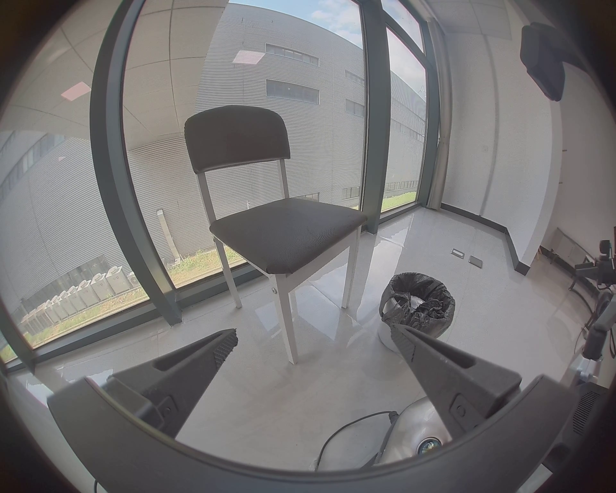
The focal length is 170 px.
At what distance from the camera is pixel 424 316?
37.9 centimetres

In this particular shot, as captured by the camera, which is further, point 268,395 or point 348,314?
point 348,314

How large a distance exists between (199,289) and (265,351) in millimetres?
461

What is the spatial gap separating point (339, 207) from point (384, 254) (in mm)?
714

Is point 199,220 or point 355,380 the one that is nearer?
point 355,380

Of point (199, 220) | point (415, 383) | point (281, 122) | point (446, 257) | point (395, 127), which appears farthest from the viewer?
point (395, 127)

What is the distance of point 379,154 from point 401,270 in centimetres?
83.6

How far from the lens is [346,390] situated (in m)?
0.422

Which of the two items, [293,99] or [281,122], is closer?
[281,122]

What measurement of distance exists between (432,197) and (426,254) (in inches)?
58.26

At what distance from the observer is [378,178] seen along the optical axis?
1139 mm

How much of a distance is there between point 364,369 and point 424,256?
947 millimetres

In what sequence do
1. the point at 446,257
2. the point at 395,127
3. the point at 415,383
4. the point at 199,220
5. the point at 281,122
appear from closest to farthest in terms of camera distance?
the point at 415,383
the point at 281,122
the point at 199,220
the point at 446,257
the point at 395,127

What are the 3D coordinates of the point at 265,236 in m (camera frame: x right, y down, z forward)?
(-0.097, -0.026, 0.374)

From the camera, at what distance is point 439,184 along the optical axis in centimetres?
183.8

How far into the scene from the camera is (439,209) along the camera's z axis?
202.3 cm

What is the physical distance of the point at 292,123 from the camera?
2.463ft

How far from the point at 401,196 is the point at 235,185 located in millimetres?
1907

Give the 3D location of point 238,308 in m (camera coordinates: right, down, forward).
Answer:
(-0.325, 0.285, 0.721)

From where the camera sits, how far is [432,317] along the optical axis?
1.245ft

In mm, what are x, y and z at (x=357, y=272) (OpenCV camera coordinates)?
(296, 145, 945)

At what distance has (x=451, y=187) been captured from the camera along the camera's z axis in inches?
75.44

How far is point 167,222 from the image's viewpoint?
593 millimetres
